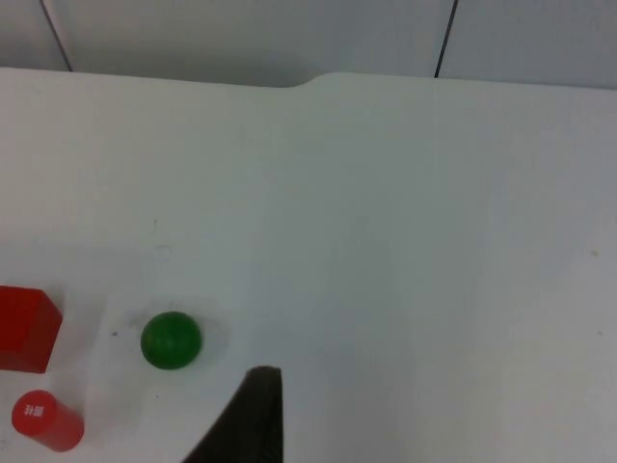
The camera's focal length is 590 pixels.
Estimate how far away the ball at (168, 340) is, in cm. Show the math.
Real size ≈ 4.6 cm
Edges: (140, 340), (202, 340)
Size in the image = 202 - 140 = 62 px
Distance = focal length · real size / size in the image = 590 · 4.6 / 62 = 43.8 cm
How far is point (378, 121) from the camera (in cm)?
59.8
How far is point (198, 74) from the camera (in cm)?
65.2
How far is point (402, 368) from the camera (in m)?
0.461
